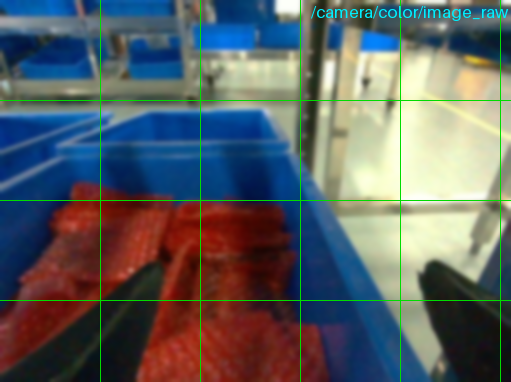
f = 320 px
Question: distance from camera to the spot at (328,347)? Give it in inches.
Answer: 8.6 inches

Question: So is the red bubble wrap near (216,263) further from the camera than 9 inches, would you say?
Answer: yep

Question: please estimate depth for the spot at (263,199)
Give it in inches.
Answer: 19.4 inches

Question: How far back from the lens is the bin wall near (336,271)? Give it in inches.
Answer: 8.3 inches

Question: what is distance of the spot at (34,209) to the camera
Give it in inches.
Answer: 15.0 inches

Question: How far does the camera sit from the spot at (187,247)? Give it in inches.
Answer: 13.7 inches

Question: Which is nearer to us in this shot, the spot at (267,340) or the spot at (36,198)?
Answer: the spot at (267,340)

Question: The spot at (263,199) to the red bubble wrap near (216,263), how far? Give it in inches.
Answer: 6.1 inches

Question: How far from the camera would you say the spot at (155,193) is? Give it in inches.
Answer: 18.9 inches

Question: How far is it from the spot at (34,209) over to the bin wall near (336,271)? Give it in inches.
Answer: 14.4 inches

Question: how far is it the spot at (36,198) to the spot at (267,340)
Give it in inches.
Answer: 13.2 inches

